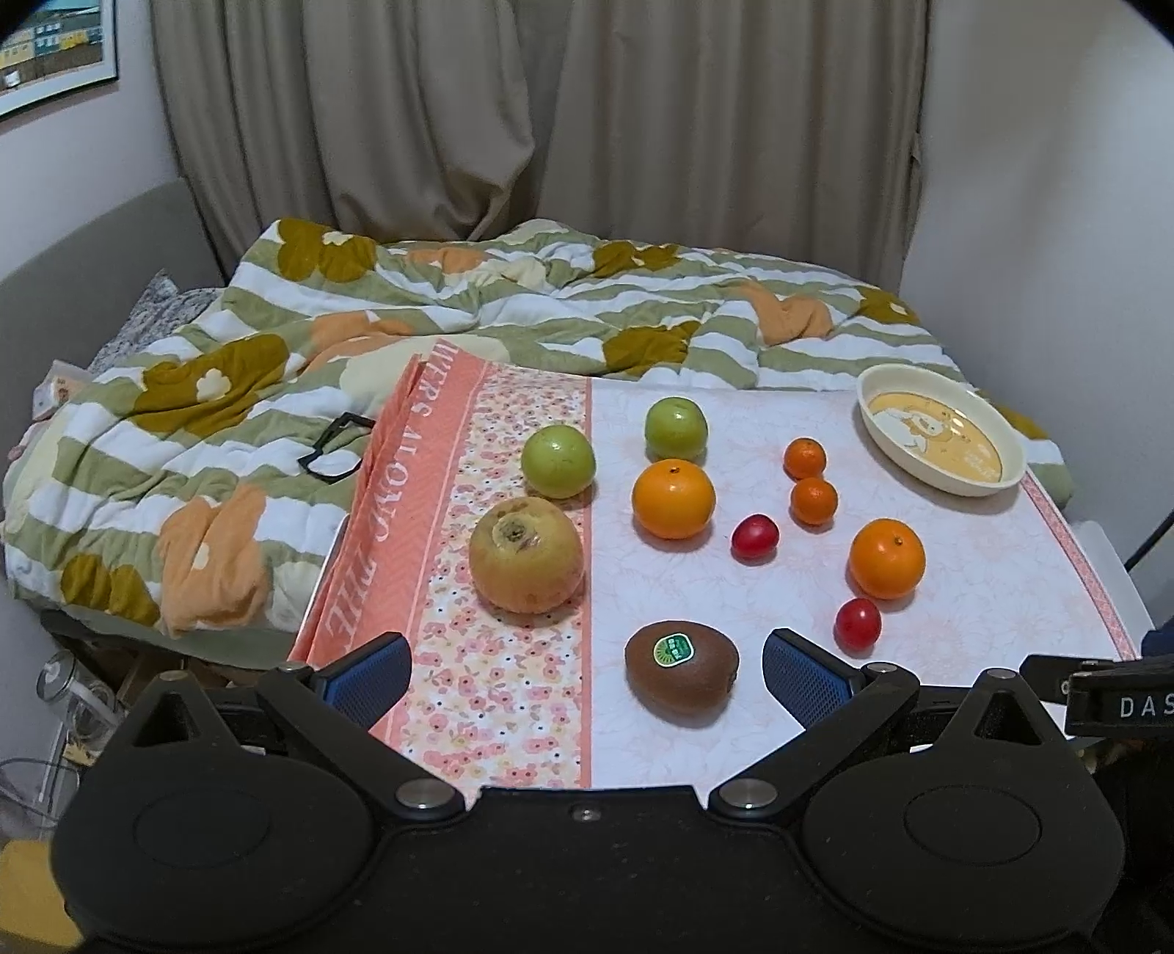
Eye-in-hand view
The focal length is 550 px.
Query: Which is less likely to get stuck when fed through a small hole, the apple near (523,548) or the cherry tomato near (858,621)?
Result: the cherry tomato
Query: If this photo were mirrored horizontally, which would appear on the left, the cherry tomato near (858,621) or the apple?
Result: the cherry tomato
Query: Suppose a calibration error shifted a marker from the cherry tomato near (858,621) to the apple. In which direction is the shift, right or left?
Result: left
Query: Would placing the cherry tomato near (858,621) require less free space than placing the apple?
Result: yes
